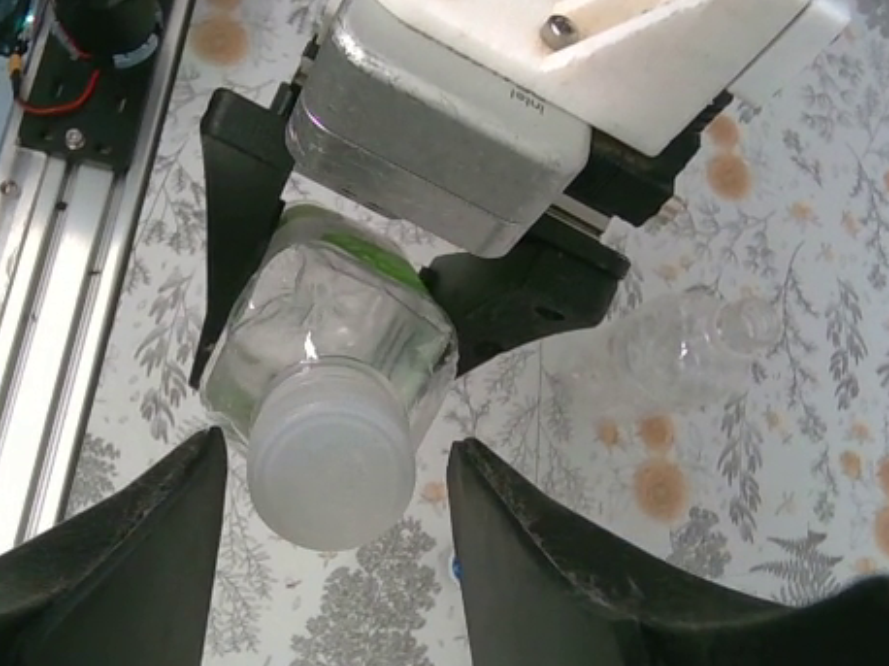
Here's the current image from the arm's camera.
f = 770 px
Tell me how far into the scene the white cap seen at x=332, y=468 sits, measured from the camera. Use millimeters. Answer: 145
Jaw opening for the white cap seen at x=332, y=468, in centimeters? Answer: 3.2
